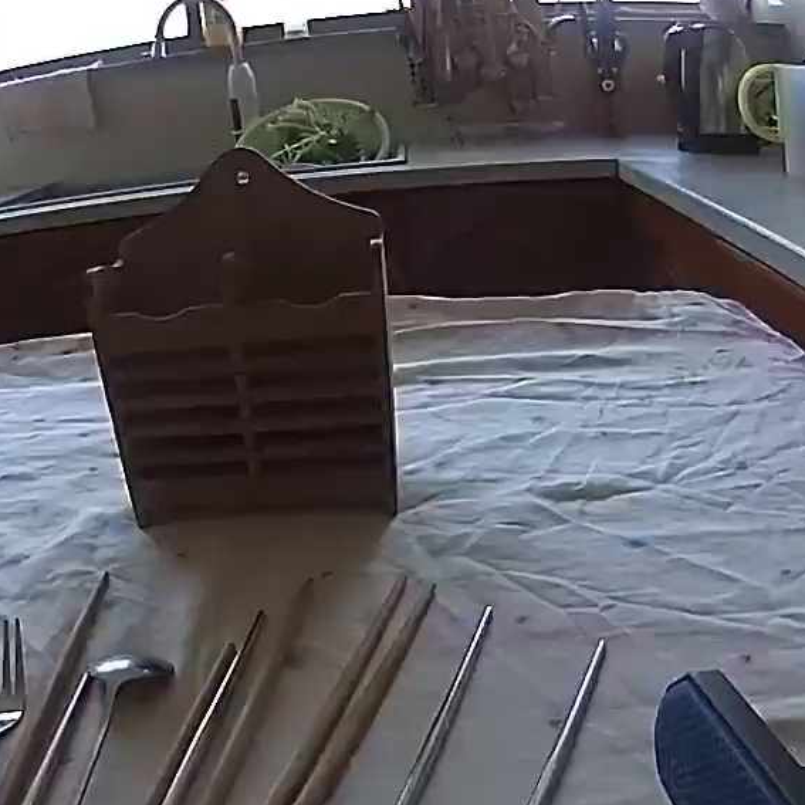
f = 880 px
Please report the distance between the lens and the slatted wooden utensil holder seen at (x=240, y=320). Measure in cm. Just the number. 41.5
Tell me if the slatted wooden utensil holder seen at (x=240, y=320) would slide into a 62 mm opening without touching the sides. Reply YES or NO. NO
